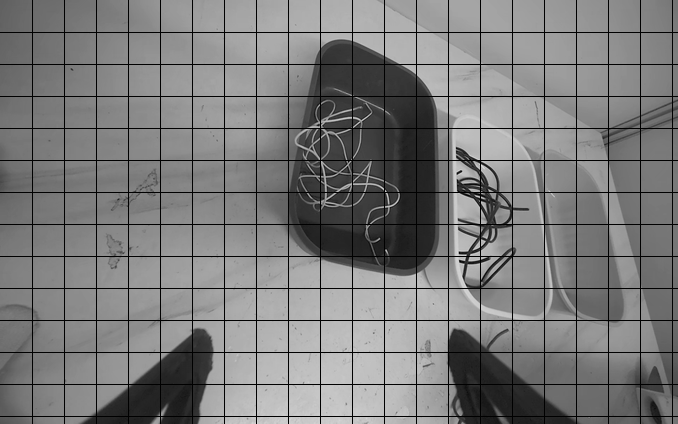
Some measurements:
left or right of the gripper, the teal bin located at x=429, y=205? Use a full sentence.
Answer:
The lateral correction needed for the teal bin located at x=429, y=205 is to the right.
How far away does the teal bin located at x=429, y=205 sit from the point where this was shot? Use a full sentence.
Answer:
The teal bin located at x=429, y=205 has a depth from the camera of 27.1 cm.
